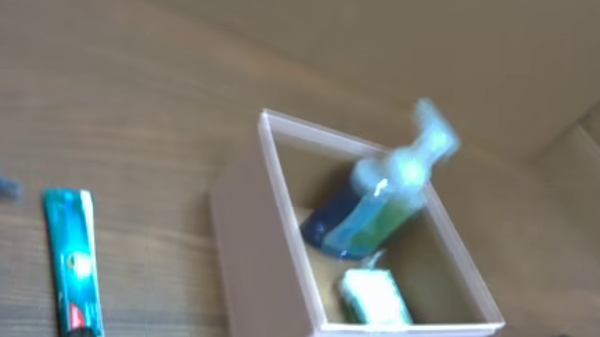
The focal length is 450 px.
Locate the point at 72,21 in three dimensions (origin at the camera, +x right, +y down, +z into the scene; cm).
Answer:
(-23.4, -15.1, 48.3)

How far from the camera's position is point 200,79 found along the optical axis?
54.0 cm

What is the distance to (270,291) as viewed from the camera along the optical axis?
0.971 ft

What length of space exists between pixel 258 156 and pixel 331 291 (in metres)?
0.15

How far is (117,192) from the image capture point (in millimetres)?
365

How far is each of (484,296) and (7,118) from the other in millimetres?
404

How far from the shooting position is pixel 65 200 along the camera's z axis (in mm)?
325

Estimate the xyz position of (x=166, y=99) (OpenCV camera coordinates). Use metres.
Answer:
(-0.138, -0.071, 0.481)

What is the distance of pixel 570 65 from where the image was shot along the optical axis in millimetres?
865

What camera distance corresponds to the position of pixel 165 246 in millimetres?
354

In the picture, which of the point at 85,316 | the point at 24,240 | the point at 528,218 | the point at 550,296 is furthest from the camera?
the point at 528,218

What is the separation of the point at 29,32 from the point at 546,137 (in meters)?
1.01

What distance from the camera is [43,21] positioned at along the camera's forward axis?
1.504 ft

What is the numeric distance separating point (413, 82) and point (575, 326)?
0.48 metres

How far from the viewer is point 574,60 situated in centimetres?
85.5

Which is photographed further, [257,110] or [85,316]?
[257,110]

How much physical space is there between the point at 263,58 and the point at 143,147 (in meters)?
0.31

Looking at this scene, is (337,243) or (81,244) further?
(337,243)

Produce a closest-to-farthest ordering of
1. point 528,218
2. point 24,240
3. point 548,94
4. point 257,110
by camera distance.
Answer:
point 24,240
point 257,110
point 528,218
point 548,94

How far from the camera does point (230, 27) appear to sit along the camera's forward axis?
2.150 ft

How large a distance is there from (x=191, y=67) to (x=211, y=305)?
1.028 feet

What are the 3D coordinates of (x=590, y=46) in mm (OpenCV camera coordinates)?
(556, -233, 838)
